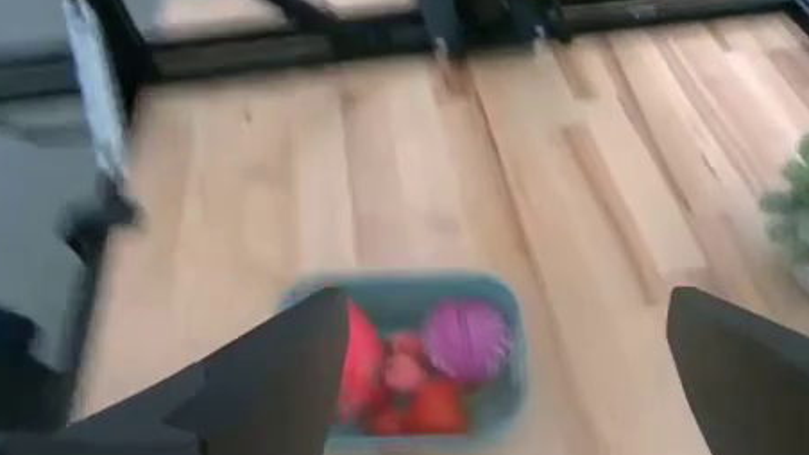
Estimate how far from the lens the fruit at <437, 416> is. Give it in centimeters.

around 35.3 centimeters

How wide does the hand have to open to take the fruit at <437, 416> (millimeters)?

around 34 millimeters

